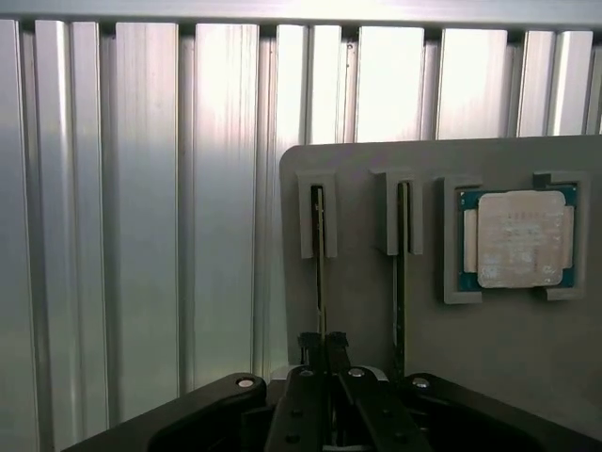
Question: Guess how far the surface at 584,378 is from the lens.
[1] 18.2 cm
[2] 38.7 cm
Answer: 1

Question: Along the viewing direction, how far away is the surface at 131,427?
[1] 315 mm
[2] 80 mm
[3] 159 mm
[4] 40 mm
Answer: 2

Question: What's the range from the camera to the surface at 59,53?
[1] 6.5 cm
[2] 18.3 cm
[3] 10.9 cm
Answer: 2

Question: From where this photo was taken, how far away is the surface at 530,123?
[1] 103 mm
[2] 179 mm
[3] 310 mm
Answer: 2

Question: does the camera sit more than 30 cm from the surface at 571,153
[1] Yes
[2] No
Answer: 2

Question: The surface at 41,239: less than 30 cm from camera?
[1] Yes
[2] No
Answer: 1

